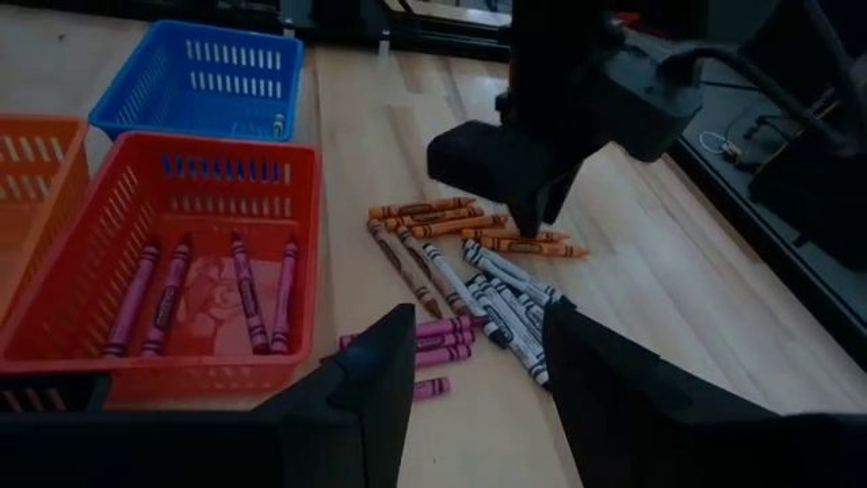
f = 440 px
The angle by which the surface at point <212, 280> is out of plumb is 89 deg.
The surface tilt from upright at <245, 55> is 13 deg.
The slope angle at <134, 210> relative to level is 83 deg.
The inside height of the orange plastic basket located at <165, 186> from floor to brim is 5.4 cm.
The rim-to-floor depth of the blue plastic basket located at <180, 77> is 5.6 cm.
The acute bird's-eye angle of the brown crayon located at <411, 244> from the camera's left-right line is 56 deg.
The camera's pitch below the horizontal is 45 deg.
